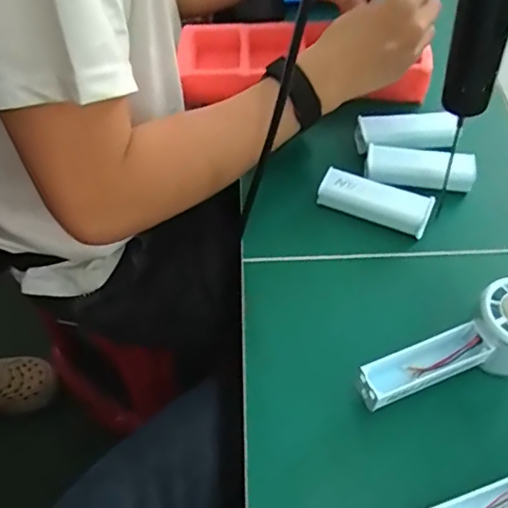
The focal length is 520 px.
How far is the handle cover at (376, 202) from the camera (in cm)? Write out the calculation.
Edge pixels: (321, 181), (428, 219)
Actual span ≈ 10.7 cm
Span in pixels = √((428 − 321)² + (219 − 181)²) = 114 px
Distance from the camera = focal length × actual span ÷ span in pixels = 520 × 10.7 ÷ 114 = 48.8 cm
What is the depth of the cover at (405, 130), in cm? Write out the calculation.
Edge pixels: (354, 134), (456, 129)
Actual span ≈ 10.5 cm
Span in pixels = √((456 − 354)² + (134 − 129)²) = 102 px
Distance from the camera = focal length × actual span ÷ span in pixels = 520 × 10.5 ÷ 102 = 53.5 cm
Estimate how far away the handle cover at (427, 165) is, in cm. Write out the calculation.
Edge pixels: (365, 163), (477, 174)
Actual span ≈ 10.9 cm
Span in pixels = √((477 − 365)² + (174 − 163)²) = 113 px
Distance from the camera = focal length × actual span ÷ span in pixels = 520 × 10.9 ÷ 113 = 50.2 cm
